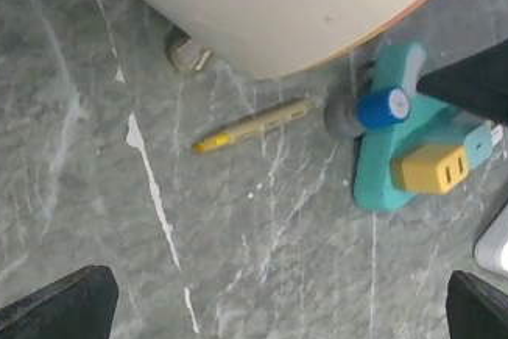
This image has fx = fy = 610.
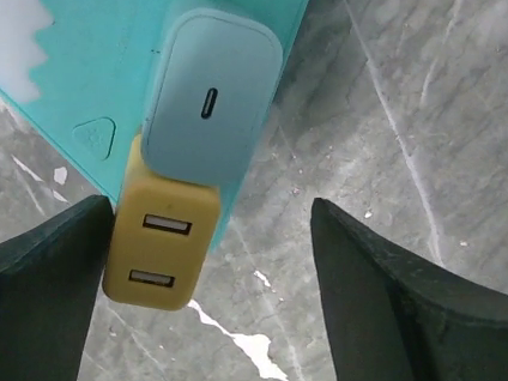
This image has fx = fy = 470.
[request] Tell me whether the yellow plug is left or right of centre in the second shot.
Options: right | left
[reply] left
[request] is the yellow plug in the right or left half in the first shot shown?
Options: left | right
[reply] right
